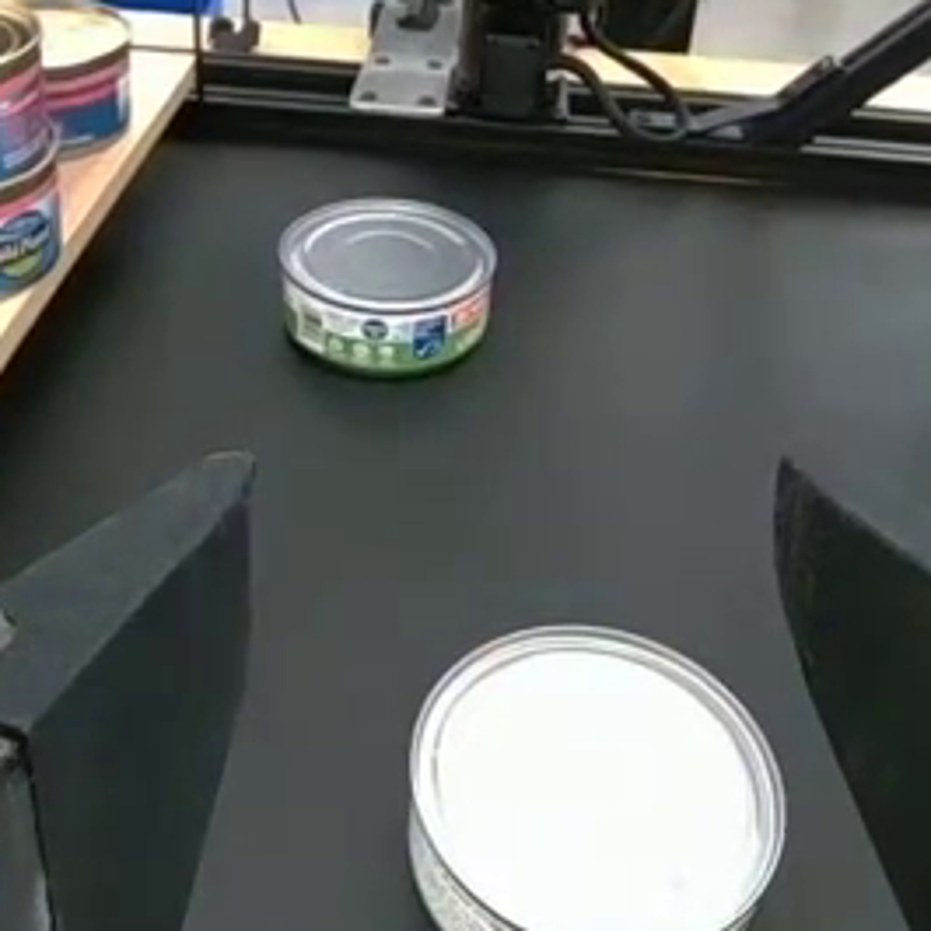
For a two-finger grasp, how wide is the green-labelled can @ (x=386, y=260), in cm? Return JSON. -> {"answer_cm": 7.9}
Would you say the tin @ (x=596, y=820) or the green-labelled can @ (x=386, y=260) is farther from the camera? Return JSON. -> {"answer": "green-labelled can"}
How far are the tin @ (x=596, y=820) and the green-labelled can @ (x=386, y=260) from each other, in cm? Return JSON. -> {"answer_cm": 24.3}
